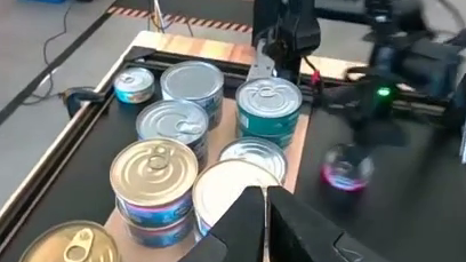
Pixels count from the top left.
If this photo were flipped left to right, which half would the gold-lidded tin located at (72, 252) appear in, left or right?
right
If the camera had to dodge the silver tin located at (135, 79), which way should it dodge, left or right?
right
